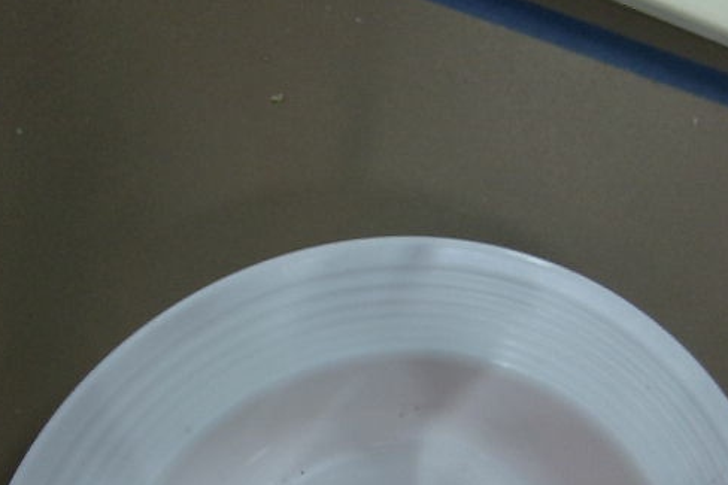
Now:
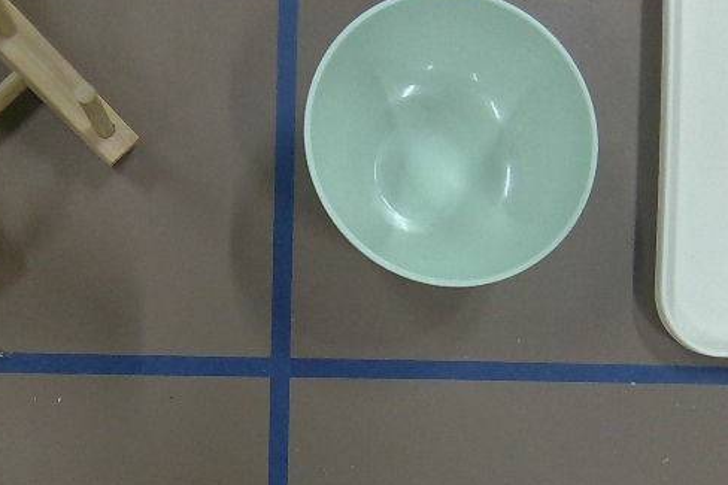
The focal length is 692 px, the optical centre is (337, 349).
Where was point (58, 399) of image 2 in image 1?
out of view
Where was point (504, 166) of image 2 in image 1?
out of view
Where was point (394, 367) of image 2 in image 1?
out of view
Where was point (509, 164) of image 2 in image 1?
out of view
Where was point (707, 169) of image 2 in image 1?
out of view
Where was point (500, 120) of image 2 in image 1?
out of view
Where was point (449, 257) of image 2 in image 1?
out of view
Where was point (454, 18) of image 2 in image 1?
out of view
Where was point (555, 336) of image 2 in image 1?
out of view
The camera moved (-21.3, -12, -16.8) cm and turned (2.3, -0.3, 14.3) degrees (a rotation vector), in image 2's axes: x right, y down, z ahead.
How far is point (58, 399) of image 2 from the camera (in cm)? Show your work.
Match in image 1: out of view, so can't triangulate
Depth: about 34.3 cm
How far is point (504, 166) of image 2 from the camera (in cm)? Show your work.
Match in image 1: out of view, so can't triangulate
Depth: about 34.7 cm
